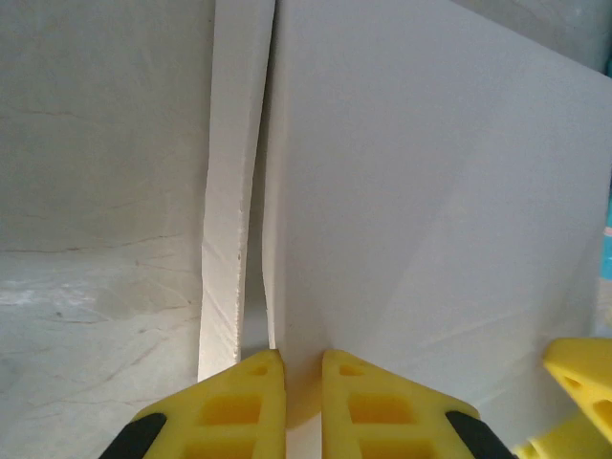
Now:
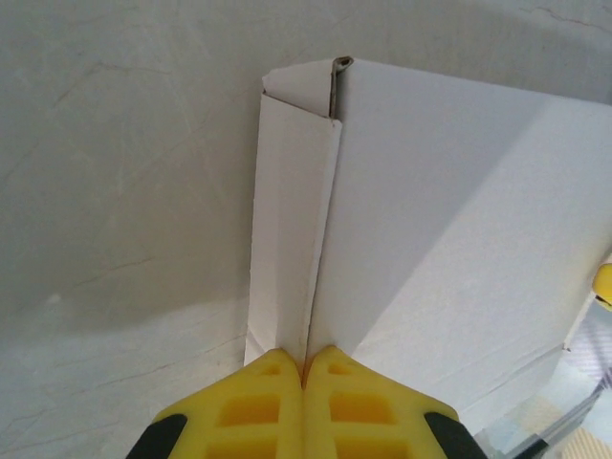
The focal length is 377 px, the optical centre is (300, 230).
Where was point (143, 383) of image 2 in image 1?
[50, 263]
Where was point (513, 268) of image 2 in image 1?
[444, 211]
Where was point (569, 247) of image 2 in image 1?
[500, 210]
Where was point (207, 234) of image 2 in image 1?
[132, 106]
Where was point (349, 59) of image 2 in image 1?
out of view
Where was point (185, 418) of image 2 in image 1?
on the gripper
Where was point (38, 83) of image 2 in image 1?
out of view
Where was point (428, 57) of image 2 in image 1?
out of view
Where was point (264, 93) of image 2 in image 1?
out of view
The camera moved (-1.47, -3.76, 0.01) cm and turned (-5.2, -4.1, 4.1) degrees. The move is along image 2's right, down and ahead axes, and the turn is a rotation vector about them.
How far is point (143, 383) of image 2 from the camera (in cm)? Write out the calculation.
In image 1: (50, 263)
Lens distortion: small
Corrected for the turn = (50, 263) rotated by (5.2, 4.1, -4.1) degrees = (90, 244)
Parallax in y = 244 - 383 = -139 px
Pixels from centre = 244 - 230 = 14 px
Depth = (focal length × move down - pixels from centre × move ahead) / parallax = (377 × (-3.76) - 14 × 0.01) / (-139) = (-1417.52 - 0.14) / (-139) = -1417.66 / (-139) = 10.2 cm
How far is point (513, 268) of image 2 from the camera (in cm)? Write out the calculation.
In image 1: (444, 211)
Lens distortion: small
Corrected for the turn = (444, 211) rotated by (5.2, 4.1, -4.1) degrees = (474, 164)
Parallax in y = 164 - 268 = -104 px
Pixels from centre = 164 - 230 = -66 px
Depth = (focal length × move down - pixels from centre × move ahead) / parallax = (377 × (-3.76) - (-66) × 0.01) / (-104) = (-1417.52 - (-0.66)) / (-104) = -1416.86 / (-104) = 13.6 cm
